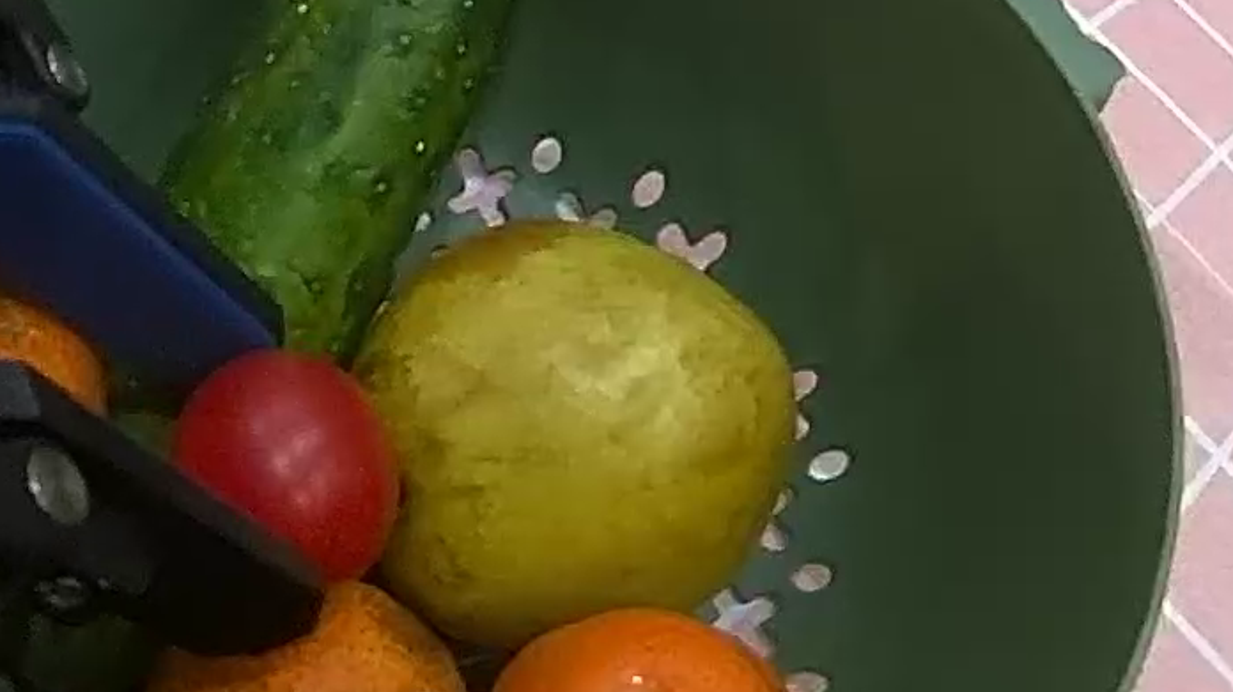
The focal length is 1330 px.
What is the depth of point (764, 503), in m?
0.18
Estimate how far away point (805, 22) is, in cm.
21.0
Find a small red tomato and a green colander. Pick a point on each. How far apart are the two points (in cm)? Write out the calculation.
Small red tomato: at (275, 436), depth: about 14.5 cm
Green colander: at (757, 69), depth: about 22.0 cm
Difference in the image plane: about 8.6 cm
Depth difference = 22.0 - 14.5 = 7.5 cm
Distance = sqrt(difference in the image plane^2 + depth difference^2) = sqrt(8.6^2 + 7.5^2) = 11.4 cm
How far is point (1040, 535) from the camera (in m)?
0.18
